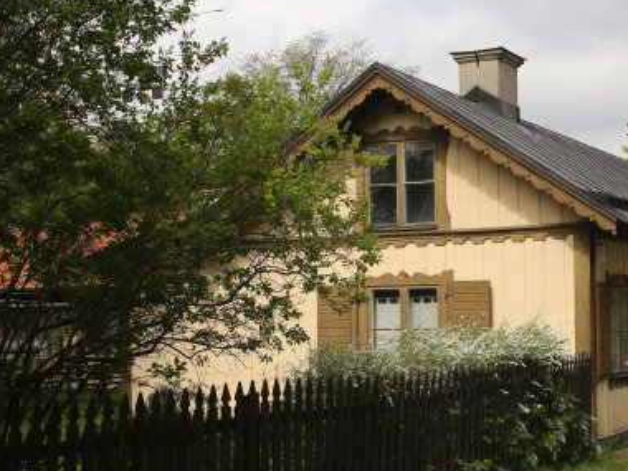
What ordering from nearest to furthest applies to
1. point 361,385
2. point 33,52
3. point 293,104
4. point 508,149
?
point 33,52 < point 293,104 < point 361,385 < point 508,149

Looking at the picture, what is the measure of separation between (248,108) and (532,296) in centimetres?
882

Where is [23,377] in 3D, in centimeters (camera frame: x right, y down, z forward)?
(-183, 90, 743)

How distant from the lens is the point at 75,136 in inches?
284

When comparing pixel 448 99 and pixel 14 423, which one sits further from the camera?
pixel 448 99

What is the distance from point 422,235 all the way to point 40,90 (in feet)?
34.1

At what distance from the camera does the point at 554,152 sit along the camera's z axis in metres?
18.7

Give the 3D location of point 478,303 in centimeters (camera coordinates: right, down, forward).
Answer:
(234, 96, 1622)

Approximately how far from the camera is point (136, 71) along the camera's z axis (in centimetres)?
737

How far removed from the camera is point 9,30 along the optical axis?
22.5 ft

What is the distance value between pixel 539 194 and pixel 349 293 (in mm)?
6986

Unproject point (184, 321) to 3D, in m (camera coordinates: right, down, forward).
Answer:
(-0.90, 0.60, 8.11)

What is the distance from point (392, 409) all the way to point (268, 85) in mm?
3937

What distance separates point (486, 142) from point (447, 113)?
71cm

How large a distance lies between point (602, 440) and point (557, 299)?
201 cm

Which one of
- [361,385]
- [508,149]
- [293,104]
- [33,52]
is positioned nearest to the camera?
[33,52]

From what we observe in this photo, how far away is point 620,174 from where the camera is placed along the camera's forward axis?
22104 mm

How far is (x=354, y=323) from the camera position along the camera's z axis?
674 inches

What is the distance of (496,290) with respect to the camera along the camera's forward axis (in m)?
16.2

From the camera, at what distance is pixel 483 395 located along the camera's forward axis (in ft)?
41.4

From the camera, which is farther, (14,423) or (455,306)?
(455,306)

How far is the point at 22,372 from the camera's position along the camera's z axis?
7.51 metres

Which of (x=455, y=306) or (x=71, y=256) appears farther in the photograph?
(x=455, y=306)
